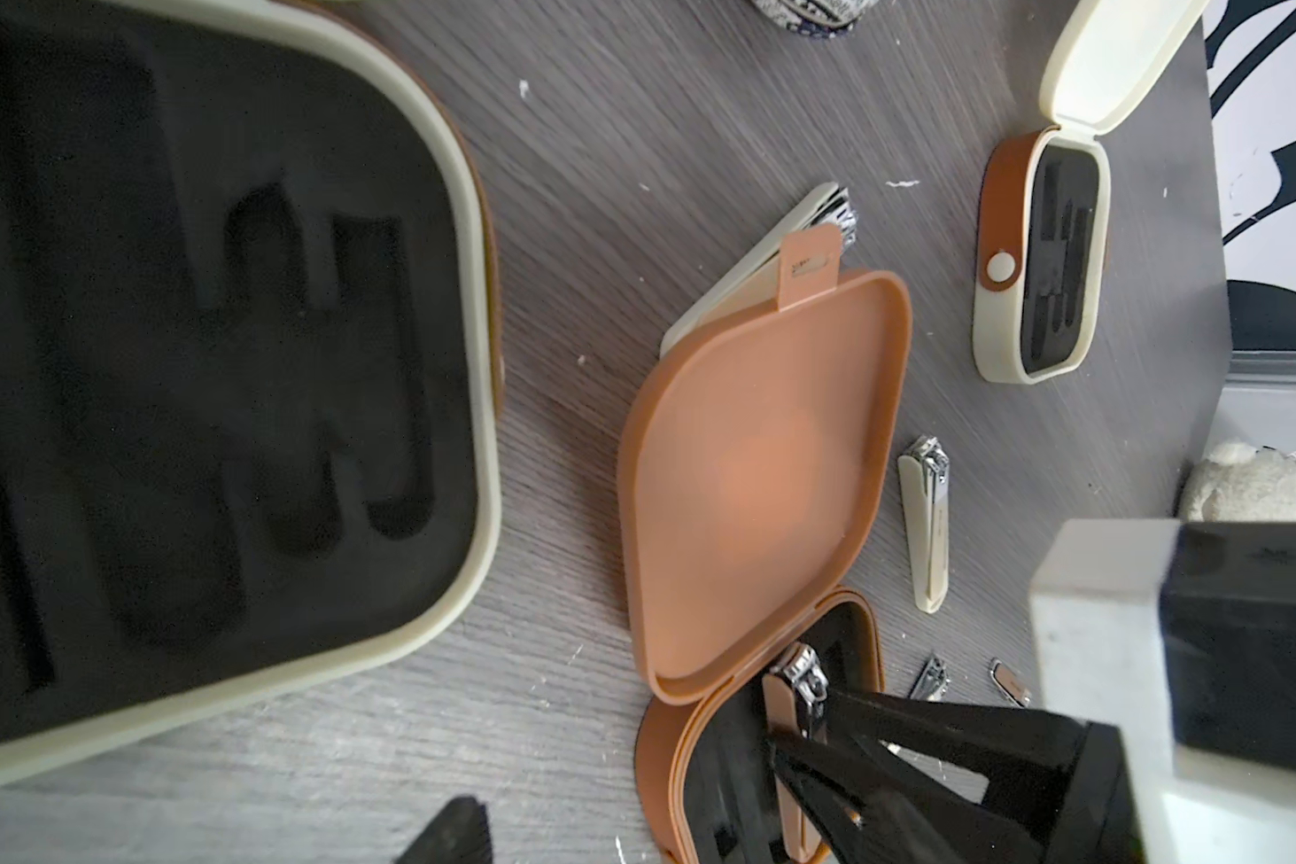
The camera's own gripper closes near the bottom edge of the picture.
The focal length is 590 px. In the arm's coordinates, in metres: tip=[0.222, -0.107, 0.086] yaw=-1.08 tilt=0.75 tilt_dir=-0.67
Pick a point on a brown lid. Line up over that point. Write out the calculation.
Brown lid: pixel (764, 413)
Where the gripper would land: (473, 667)
Offset right in the image ≈ 0.068 m
Offset up in the image ≈ 0.058 m
Image right, in the arm's axes = (cos(yaw), sin(yaw)) = (cos(-1.08), sin(-1.08)) = (0.471, -0.882)
Image up, in the arm's axes = (-sin(yaw), cos(yaw)) = (0.882, 0.471)
Move = offset right · image right + offset up · image up = 0.068 · (0.471, -0.882) + 0.058 · (0.882, 0.471) = (0.083, -0.033) m
Target = tip + move = (0.222, -0.107) + (0.083, -0.033) = (0.305, -0.140) m
Length of the move = √(0.083² + (-0.033)²) = 0.089 m
Lined up to begin with (within 0.02 m)? 0.089 ≥ 0.02, so no
